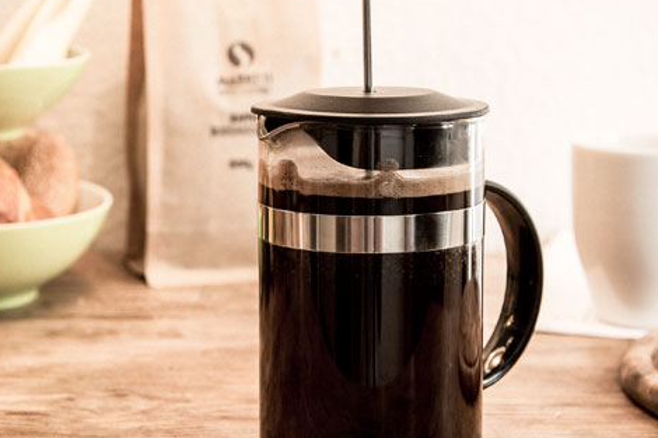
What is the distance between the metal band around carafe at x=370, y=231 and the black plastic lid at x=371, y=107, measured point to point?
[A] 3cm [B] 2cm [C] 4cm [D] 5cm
D
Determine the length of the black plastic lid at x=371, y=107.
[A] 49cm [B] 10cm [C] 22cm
B
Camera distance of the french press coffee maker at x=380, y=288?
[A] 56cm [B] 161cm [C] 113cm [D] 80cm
D
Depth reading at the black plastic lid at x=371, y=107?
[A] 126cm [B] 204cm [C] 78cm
C
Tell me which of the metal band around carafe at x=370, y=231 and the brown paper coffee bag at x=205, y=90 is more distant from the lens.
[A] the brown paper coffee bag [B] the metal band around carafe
A
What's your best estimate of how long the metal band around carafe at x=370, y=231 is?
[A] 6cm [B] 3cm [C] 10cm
C
